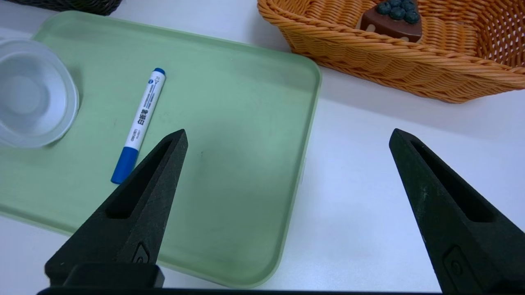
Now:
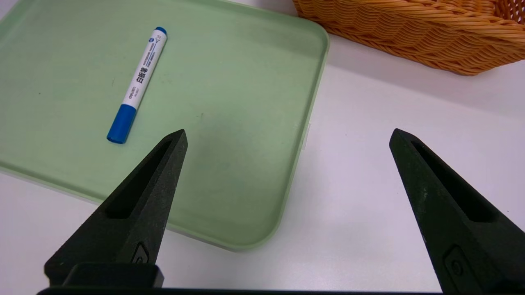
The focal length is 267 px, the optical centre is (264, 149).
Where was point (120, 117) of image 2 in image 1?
[123, 160]
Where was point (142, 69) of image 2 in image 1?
[142, 111]
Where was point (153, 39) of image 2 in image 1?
[152, 81]
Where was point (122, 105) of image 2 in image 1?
[124, 148]
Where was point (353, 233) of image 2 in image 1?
[352, 266]
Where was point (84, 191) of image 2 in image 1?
hidden
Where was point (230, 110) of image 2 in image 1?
[229, 147]
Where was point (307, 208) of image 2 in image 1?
[306, 243]
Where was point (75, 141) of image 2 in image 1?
[80, 184]
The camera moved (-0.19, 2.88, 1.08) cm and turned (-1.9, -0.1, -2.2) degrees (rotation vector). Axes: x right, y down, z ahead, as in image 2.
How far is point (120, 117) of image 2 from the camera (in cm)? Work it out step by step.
Same point in image 1: (123, 160)
Lens distortion: small
Without the rotation = (123, 160) rotated by (1.9, 0.1, 2.2) degrees = (124, 146)
Disparity in y = 146 - 117 = 29 px
Pixels from centre = 146 - 149 = -3 px
Depth = (focal length * move down - pixels from centre * move ahead) / disparity = (267 * 2.88 - (-3) * 1.08) / 29 = (768.96 - (-3.24)) / 29 = 772.2 / 29 = 26.6 cm
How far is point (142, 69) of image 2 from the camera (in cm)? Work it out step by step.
Same point in image 1: (142, 111)
Lens distortion: small
Without the rotation = (142, 111) rotated by (1.9, 0.1, 2.2) degrees = (144, 97)
Disparity in y = 97 - 69 = 28 px
Pixels from centre = 97 - 149 = -52 px
Depth = (focal length * move down - pixels from centre * move ahead) / disparity = (267 * 2.88 - (-52) * 1.08) / 28 = (768.96 - (-56.16)) / 28 = 825.12 / 28 = 29.5 cm
